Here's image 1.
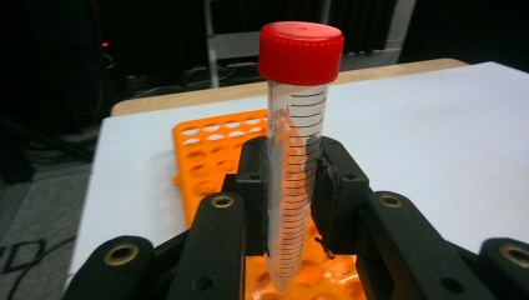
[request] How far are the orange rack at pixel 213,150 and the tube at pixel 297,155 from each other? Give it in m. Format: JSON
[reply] {"value_m": 0.193}
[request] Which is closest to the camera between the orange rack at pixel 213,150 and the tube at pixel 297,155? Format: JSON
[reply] {"value": "tube"}
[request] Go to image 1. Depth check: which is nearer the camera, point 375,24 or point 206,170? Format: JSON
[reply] {"value": "point 206,170"}
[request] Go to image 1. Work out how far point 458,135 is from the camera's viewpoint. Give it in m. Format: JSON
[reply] {"value_m": 0.370}
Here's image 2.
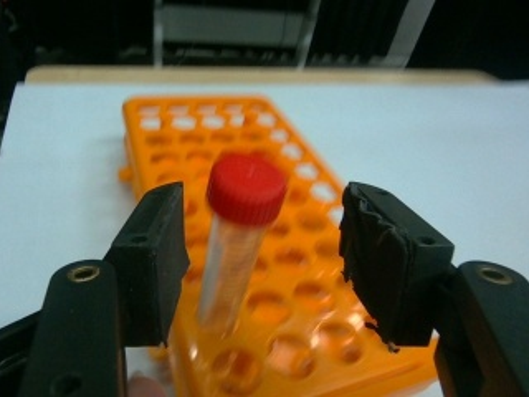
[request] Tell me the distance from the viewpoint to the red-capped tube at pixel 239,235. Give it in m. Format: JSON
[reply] {"value_m": 0.098}
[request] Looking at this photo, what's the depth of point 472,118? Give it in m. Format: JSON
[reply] {"value_m": 0.500}
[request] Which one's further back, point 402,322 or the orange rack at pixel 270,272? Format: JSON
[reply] {"value": "orange rack at pixel 270,272"}
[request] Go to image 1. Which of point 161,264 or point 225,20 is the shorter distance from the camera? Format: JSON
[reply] {"value": "point 161,264"}
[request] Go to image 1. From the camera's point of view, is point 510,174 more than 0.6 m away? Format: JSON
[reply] {"value": false}
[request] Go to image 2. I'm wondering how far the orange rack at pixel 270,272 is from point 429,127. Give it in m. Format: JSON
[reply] {"value_m": 0.361}
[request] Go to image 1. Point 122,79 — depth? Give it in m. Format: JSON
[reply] {"value_m": 1.780}
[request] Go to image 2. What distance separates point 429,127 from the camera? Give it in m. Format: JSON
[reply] {"value_m": 0.450}
